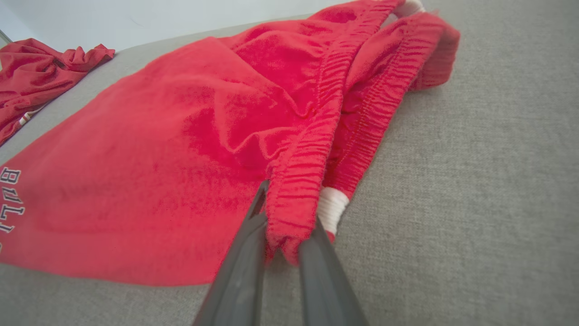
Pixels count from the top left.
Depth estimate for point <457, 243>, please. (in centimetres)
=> 9.5
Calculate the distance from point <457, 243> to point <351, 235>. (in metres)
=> 0.045
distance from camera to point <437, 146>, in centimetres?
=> 12.5
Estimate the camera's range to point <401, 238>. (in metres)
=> 0.101
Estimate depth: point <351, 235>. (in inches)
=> 4.2
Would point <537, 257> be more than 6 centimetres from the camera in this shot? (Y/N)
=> Y.
